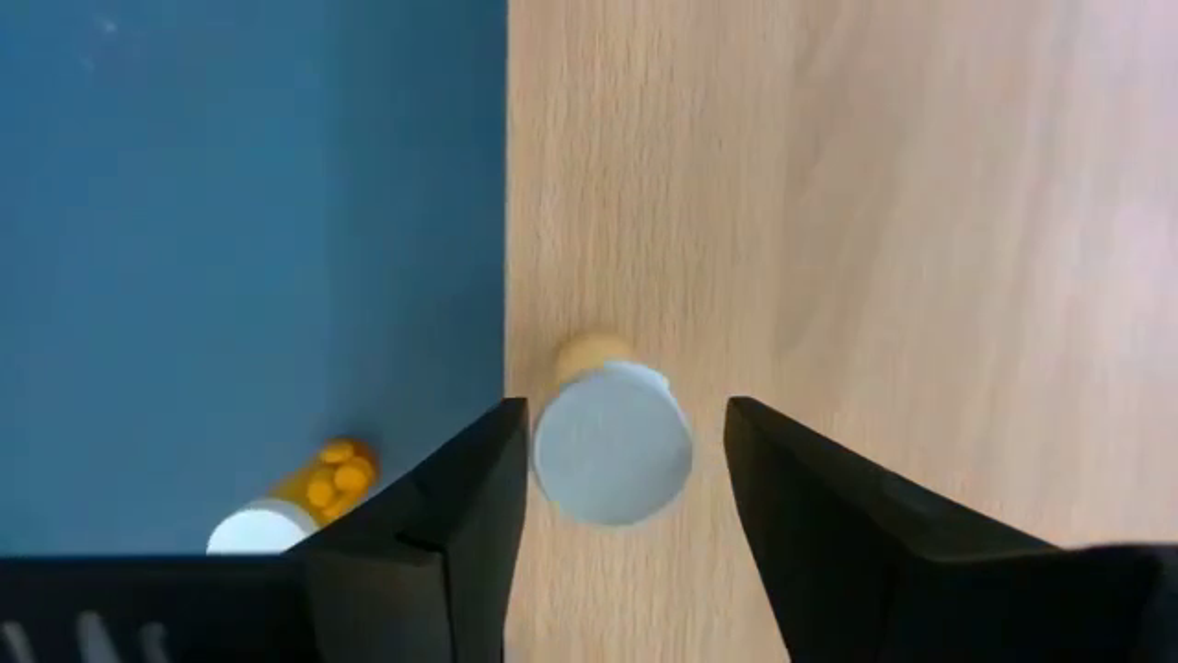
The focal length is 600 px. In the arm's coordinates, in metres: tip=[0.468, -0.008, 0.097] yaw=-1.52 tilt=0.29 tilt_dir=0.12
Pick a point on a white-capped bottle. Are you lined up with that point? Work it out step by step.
White-capped bottle: pixel (612, 442)
Spot straight below the gripper: (643, 431)
Error right in the image ≈ -0.006 m
Error up in the image ≈ -0.001 m
Image right, in the arm's axes = (cos(yaw), sin(yaw)) = (cos(-1.52), sin(-1.52)) = (0.051, -0.999)
Image up, in the arm's axes = (-sin(yaw), cos(yaw)) = (0.999, 0.051)
Move = error right × image right + error up × image up = -0.006 × (0.051, -0.999) + (-0.001) × (0.999, 0.051) = (-0.001, 0.006) m
Goal = tip + move = (0.468, -0.008) + (-0.001, 0.006) = (0.467, -0.002) m
Distance to move = √((-0.001)² + 0.006²) = 0.006 m
Lined up (within 0.02 m)? 0.006 < 0.02, so yes
